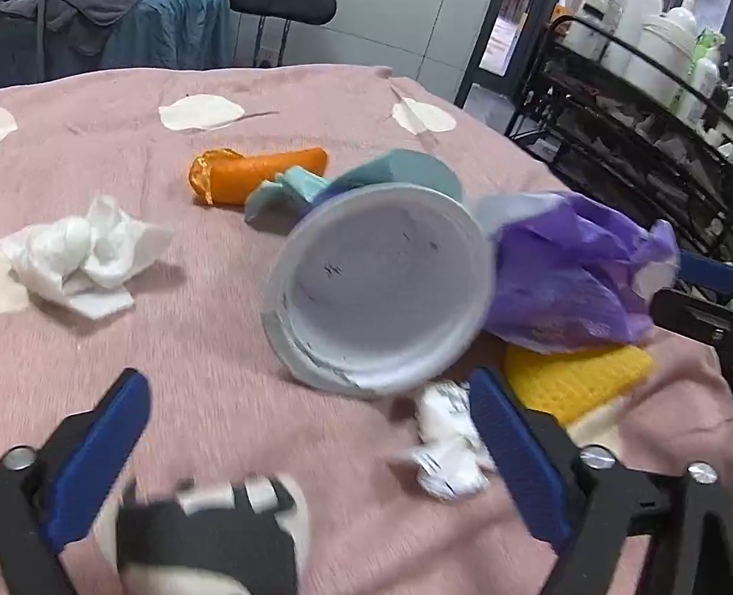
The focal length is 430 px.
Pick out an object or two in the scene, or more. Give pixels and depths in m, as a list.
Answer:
- orange wrapper (254,174): 0.229 m
- white cup (378,287): 0.185 m
- crumpled tissue (78,259): 0.161 m

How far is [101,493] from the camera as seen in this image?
7.1 cm

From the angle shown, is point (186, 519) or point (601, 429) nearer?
point (186, 519)

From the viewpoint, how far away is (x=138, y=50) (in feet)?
2.06

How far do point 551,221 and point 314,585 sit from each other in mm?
165

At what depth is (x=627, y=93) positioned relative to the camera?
1.955 feet

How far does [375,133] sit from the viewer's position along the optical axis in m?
0.33

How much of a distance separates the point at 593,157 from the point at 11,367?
0.85 metres

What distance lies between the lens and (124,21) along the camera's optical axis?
557 millimetres

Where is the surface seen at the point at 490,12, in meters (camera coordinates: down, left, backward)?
(-0.822, -0.400, -1.024)

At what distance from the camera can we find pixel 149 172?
0.777 feet

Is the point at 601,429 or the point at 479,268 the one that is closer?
the point at 479,268

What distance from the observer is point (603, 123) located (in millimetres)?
647

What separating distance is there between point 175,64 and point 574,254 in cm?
86.4

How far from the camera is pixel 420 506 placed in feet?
0.46

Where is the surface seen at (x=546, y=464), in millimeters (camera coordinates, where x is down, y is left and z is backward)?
(34, -36, -75)

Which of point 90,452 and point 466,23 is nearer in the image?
point 90,452

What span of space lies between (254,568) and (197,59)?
105.9cm
